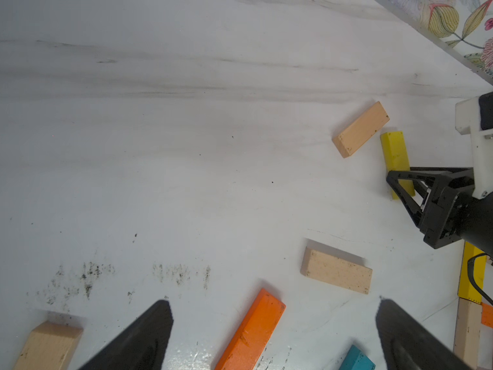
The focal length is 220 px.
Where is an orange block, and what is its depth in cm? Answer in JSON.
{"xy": [246, 345], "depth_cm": 21.3}
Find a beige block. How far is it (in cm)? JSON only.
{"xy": [327, 268], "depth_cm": 24.8}
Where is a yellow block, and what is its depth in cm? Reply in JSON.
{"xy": [393, 145], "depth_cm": 30.2}
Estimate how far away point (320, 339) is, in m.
0.252
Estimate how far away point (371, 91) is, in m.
0.316
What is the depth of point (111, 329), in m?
0.190
